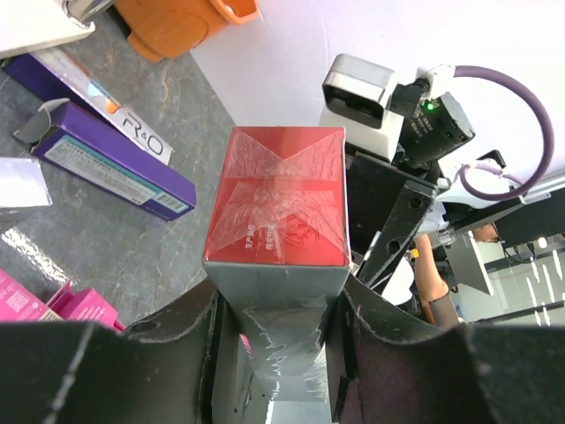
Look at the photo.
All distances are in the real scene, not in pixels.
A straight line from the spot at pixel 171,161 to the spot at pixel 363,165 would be 38.2 centimeters long.
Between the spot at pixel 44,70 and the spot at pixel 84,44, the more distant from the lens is the spot at pixel 84,44.
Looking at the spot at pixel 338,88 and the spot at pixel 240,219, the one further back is the spot at pixel 338,88.
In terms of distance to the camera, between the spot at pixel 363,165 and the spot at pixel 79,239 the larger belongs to the spot at pixel 79,239.
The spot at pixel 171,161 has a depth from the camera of 54.0 centimeters.
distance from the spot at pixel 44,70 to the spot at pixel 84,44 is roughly 14.6 centimeters
